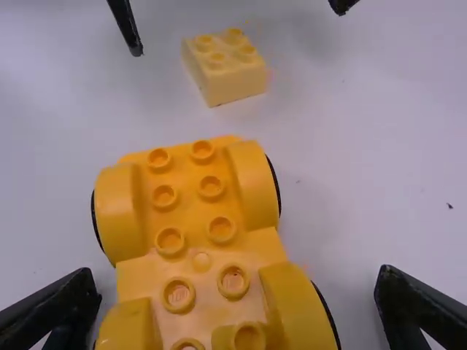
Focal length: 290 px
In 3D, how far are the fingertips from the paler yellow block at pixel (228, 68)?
It's 10.0 centimeters.
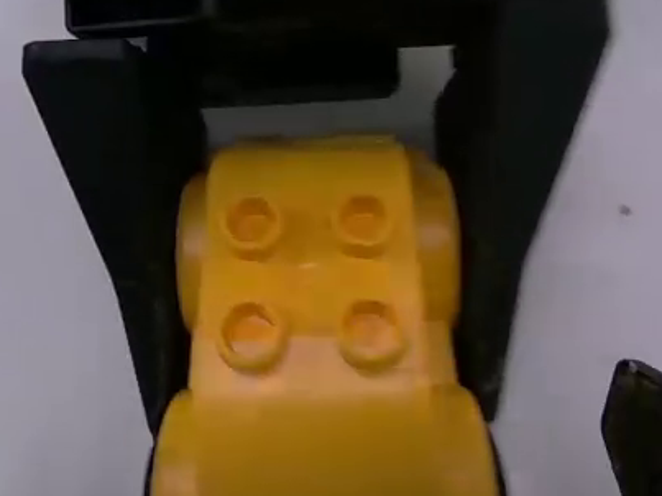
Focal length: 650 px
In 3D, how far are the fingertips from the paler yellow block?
It's 0.8 centimeters.
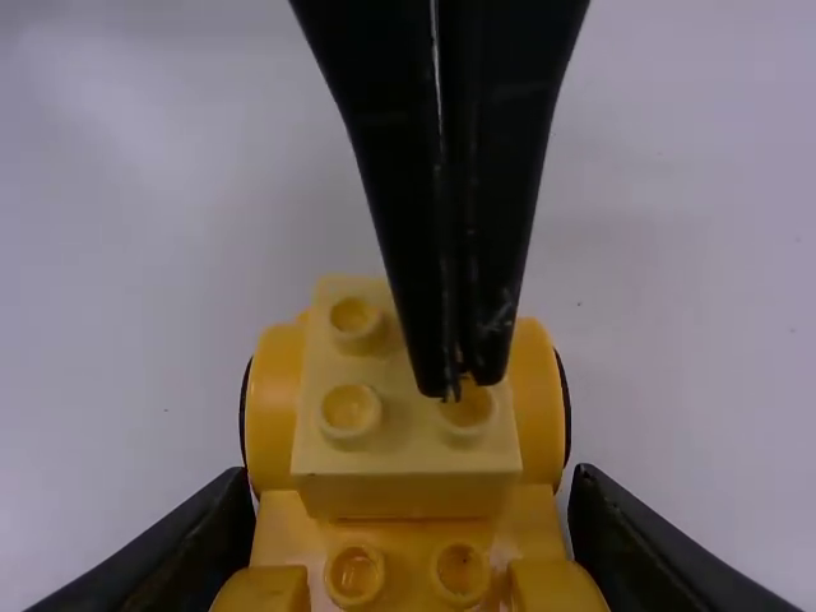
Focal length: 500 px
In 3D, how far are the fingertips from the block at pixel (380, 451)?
It's 2.6 centimeters.
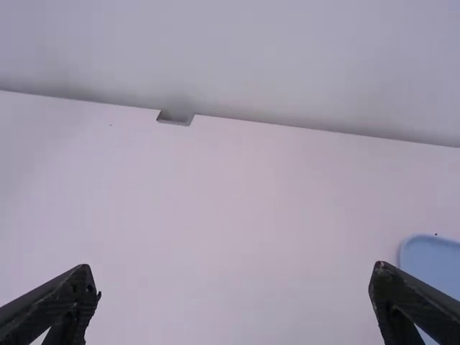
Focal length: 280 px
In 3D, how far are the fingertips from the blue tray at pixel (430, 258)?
It's 35.3 centimeters.
